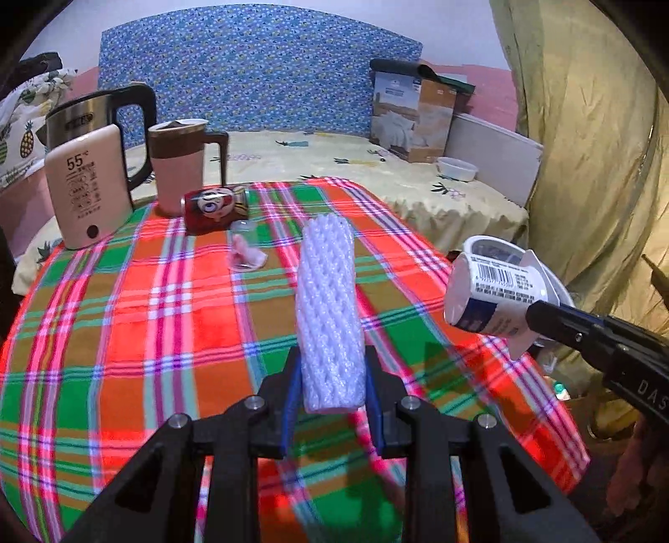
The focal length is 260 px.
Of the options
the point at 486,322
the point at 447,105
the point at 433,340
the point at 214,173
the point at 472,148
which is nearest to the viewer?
the point at 486,322

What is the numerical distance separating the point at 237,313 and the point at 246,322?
1.2 centimetres

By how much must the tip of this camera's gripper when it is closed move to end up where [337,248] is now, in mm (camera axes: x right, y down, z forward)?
(4, -55, 5)

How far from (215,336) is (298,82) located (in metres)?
1.474

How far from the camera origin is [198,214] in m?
0.270

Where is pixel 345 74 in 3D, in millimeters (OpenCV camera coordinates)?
(83, -1239, 1114)

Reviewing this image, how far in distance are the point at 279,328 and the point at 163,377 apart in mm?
100

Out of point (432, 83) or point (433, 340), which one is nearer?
point (433, 340)

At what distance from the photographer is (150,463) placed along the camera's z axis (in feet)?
0.148

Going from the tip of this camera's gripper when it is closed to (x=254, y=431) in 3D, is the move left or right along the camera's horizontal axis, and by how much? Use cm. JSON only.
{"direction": "left", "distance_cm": 2.3}

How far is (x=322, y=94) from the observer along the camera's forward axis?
117.3cm

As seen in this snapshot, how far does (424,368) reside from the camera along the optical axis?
19.0cm

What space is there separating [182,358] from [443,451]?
177 mm

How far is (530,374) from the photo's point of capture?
0.191 m

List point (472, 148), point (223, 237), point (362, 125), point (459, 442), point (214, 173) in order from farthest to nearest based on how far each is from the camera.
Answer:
1. point (362, 125)
2. point (472, 148)
3. point (214, 173)
4. point (223, 237)
5. point (459, 442)

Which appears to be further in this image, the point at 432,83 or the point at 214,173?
the point at 432,83

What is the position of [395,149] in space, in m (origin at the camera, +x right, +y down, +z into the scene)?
(0.362, -0.775, 1.268)

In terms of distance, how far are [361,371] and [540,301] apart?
0.110m

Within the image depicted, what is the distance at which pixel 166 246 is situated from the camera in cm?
25.9

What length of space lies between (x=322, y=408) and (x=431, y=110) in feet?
4.738

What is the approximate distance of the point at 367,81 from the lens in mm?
1178

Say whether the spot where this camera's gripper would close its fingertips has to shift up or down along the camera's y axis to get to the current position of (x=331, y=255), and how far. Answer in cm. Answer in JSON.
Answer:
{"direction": "up", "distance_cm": 5.1}

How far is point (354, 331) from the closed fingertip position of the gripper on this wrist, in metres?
0.029

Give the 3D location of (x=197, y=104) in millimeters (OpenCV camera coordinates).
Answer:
(-697, -957, 951)

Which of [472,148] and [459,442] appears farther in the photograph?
[472,148]

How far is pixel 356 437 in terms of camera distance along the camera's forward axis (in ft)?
0.468

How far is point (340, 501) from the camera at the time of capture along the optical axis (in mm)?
109
